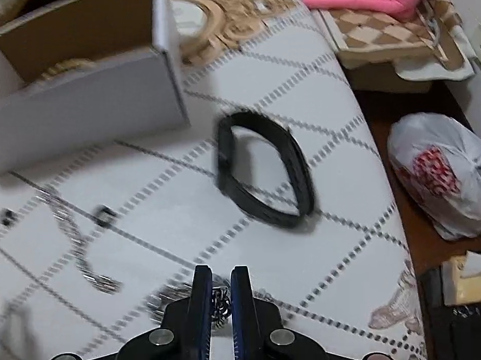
<question>Which one is less deep in the scene, the white plastic bag near (x=447, y=169) or the black wristband near (x=292, y=155)? Reply in plain English.</question>
<answer>I'd say the black wristband.</answer>
<question>What's the black wristband near (x=292, y=155)'s width, in meters? A rough figure will do. Reply in plain English.</question>
<answer>0.05 m, roughly.</answer>
<question>Guess how far the box near (x=11, y=121) is from the lens. Use meters. A rough figure will do. Reply in plain English.</question>
<answer>I'd say 0.17 m.</answer>
